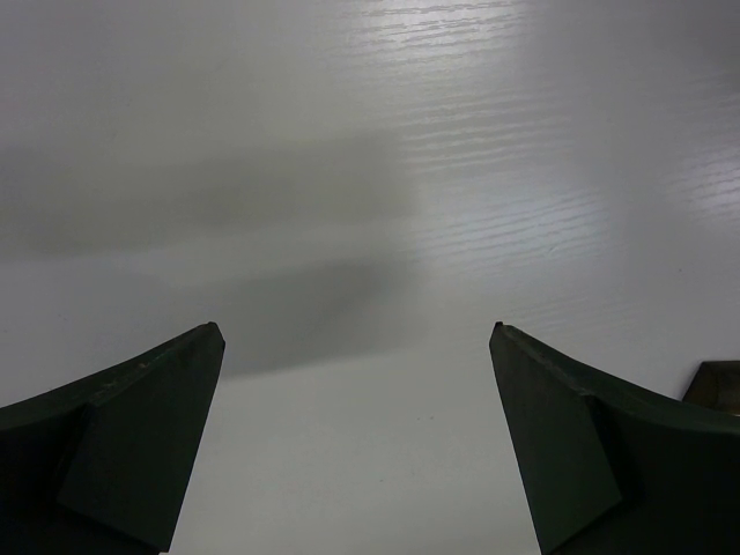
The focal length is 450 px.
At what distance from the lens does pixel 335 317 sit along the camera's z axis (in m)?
0.206

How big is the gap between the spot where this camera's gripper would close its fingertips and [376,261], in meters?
0.053

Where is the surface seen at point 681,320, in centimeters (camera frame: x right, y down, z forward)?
(16.4, 2.3, 23.9)

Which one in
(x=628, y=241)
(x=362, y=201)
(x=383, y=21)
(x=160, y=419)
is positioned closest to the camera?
(x=160, y=419)

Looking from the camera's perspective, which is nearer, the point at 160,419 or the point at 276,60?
the point at 160,419

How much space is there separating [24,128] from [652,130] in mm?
237

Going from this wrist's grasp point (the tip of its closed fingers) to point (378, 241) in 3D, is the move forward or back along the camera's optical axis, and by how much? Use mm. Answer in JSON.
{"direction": "forward", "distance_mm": 42}

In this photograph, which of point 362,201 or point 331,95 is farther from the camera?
point 362,201

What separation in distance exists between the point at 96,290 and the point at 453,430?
0.621ft

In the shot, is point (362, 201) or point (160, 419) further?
point (362, 201)

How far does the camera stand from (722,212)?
0.210 m

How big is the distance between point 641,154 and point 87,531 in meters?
0.221

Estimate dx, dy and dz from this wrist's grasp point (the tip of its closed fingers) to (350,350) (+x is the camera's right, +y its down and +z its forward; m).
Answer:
(-0.004, 0.016, 0.066)

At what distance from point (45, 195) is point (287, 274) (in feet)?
0.301

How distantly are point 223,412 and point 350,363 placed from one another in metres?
0.067

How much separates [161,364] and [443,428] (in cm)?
17.7

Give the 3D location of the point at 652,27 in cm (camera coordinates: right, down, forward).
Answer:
(10.4, -9.4, 16.7)

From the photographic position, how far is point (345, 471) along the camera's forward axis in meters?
0.254

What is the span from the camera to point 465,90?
168mm

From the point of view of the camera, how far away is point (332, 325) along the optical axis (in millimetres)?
207

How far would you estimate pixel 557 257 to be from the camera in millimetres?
208

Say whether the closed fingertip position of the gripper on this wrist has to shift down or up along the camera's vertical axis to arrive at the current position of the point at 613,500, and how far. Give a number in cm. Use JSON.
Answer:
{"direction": "down", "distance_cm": 1.8}

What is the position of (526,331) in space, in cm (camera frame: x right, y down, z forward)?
(7.6, 2.7, 22.6)

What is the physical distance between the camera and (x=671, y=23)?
167 millimetres

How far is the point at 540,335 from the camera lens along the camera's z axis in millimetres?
229

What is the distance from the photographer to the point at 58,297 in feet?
0.594

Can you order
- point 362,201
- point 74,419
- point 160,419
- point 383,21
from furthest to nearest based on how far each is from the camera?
point 362,201, point 383,21, point 160,419, point 74,419
